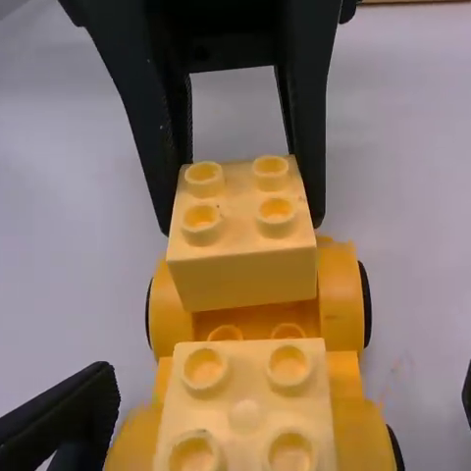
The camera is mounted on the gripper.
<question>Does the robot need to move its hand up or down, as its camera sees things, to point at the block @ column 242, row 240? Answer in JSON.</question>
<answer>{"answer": "up"}</answer>
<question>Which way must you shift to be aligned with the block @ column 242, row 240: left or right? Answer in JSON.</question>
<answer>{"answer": "left"}</answer>
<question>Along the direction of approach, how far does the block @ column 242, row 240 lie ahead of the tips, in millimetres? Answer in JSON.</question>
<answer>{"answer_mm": 7}</answer>
